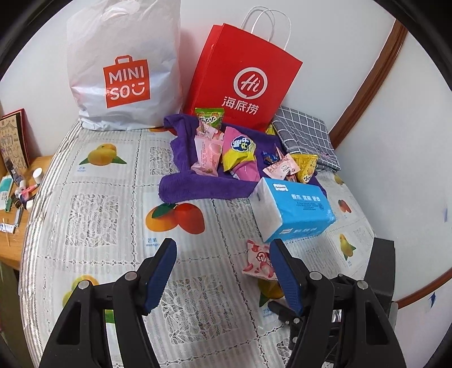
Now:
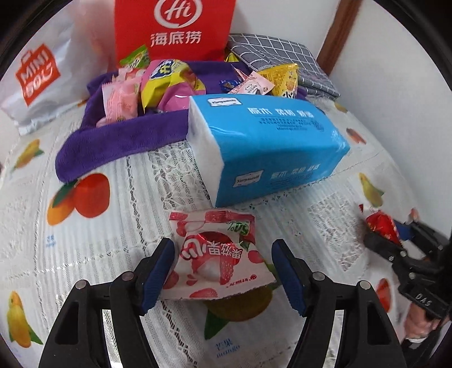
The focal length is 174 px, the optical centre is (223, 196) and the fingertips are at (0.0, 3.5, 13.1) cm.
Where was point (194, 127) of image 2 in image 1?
[262, 197]
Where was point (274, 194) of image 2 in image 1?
[290, 239]
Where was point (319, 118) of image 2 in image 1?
[323, 201]
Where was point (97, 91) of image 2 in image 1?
[181, 132]
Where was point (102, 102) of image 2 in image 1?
[190, 147]
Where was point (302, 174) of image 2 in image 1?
[307, 231]
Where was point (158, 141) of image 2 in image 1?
[233, 195]
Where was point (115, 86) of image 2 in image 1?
[205, 141]
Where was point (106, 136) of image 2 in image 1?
[206, 183]
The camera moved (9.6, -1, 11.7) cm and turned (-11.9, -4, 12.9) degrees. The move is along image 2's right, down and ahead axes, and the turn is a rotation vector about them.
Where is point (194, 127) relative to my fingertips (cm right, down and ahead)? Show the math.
In image 1: (262, 197)
Lens distortion: small
With the camera's turn undone = (262, 197) rotated by (11.9, 4, -12.9) degrees = (271, 150)
Shift in x = 271 - 194 = 77 px
Pixels from centre = 271 - 223 = 48 px
Depth = (focal length × move right - pixels from centre × move ahead) / shift = (174 × 9.6 - 48 × 11.7) / 77 = (1670.4 - 561.6) / 77 = 1108.8 / 77 = 14.4 cm
Right of the camera ≈ -2.5 cm
Down from the camera ≈ -6.1 cm
From the fingertips = (right, down, depth) - fingertips = (-2.5, -6.1, 14.4) - (0.0, 3.5, 13.1) = (-2.5, -9.6, 1.3) cm
Would the fingertips close on that exact spot? no
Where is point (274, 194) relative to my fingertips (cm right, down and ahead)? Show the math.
In image 1: (290, 239)
Lens distortion: too large to triangulate
Estimated depth ≈ 16.2 cm
Right of the camera ≈ 4.9 cm
Down from the camera ≈ -0.2 cm
From the fingertips = (right, down, depth) - fingertips = (4.9, -0.2, 16.2) - (0.0, 3.5, 13.1) = (4.9, -3.7, 3.1) cm
Would the fingertips close on that exact spot? no
